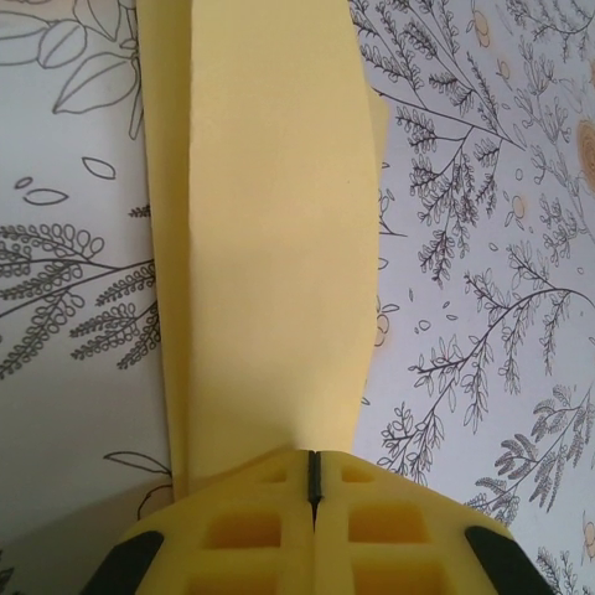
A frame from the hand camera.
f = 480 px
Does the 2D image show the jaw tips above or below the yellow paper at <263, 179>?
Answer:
below
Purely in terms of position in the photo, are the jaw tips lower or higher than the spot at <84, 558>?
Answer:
higher
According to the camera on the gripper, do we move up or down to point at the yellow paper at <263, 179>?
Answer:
up
